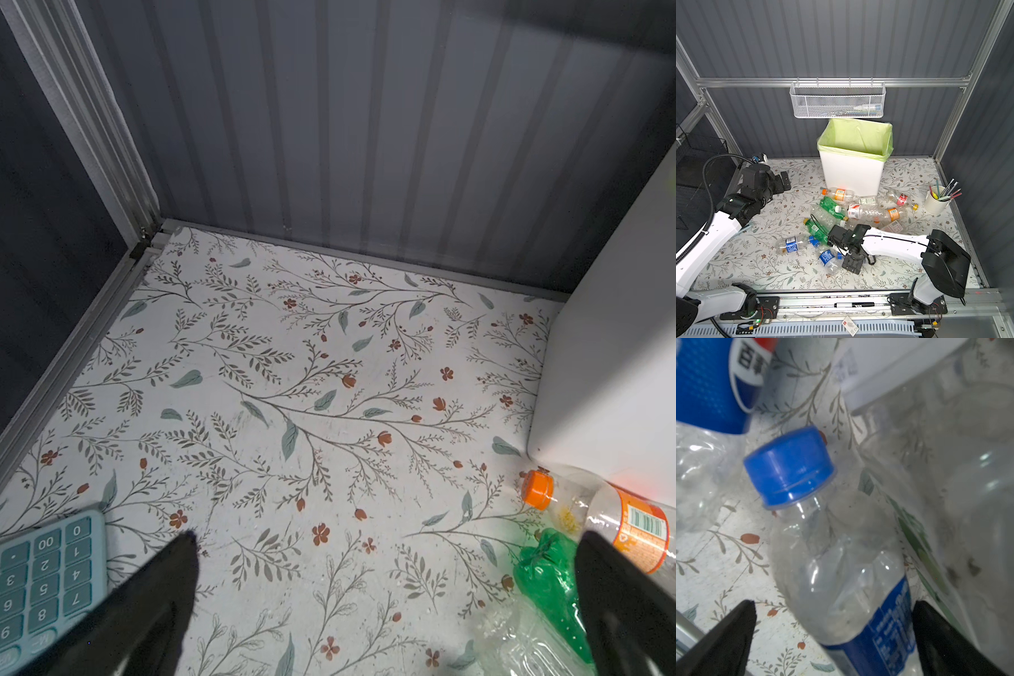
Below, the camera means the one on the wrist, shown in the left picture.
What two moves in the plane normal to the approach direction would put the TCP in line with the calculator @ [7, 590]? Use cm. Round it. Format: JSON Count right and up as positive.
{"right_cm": -28, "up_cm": -20}
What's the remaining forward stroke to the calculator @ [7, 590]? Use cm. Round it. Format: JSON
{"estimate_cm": 12}
